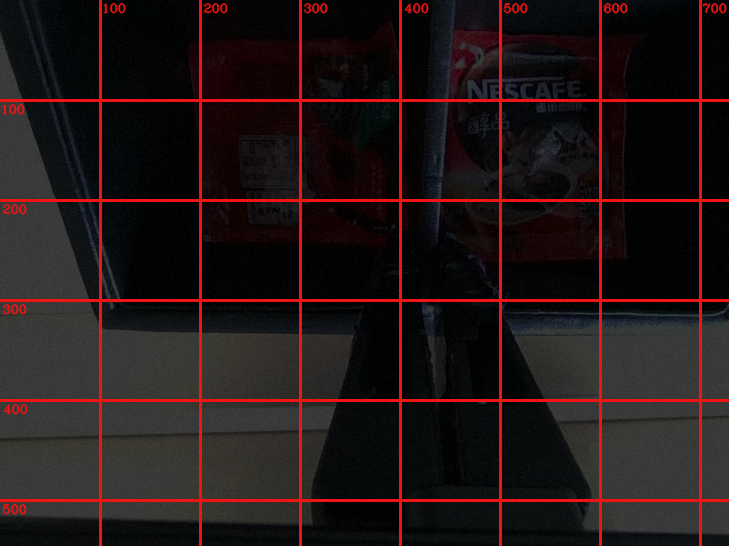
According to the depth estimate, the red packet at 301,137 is seventeen centimetres from the camera.
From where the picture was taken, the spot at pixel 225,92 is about seventeen centimetres away.
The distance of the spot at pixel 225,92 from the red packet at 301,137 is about three centimetres.
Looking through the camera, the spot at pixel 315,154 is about seventeen centimetres away.
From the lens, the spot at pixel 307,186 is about seventeen centimetres away.
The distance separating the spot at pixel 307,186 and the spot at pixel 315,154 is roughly one centimetre.
